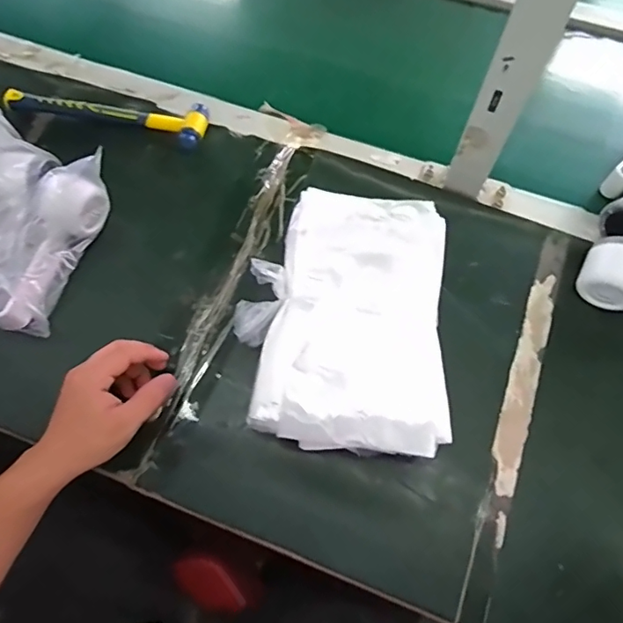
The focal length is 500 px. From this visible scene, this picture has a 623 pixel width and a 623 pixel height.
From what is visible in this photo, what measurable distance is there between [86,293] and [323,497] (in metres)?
0.312

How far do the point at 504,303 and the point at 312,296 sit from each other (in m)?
0.211

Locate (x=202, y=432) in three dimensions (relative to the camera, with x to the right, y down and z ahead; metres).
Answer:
(-0.103, 0.114, 0.473)

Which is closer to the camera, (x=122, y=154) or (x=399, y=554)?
(x=399, y=554)

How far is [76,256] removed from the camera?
0.526 meters

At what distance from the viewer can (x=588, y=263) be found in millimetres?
498

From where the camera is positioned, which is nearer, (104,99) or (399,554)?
(399,554)

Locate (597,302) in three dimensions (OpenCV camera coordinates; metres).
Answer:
(0.288, -0.009, 0.504)

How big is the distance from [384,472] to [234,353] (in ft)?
0.599

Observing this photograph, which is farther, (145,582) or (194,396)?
(145,582)

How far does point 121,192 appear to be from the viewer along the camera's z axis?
0.585 metres

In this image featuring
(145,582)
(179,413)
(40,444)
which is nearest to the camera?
(40,444)

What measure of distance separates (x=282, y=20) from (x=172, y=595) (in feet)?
5.652

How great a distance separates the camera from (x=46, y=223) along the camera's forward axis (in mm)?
486

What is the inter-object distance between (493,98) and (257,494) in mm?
410

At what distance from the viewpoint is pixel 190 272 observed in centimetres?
53.8

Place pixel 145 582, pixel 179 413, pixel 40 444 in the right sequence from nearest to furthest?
pixel 40 444
pixel 179 413
pixel 145 582

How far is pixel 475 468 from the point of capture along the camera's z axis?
1.512 feet

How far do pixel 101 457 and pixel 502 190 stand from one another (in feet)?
1.640

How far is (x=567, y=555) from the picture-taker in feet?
1.636

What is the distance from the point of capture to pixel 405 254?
479mm

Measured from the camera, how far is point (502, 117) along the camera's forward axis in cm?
45.5

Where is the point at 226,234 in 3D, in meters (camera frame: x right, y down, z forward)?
(-0.094, -0.086, 0.556)
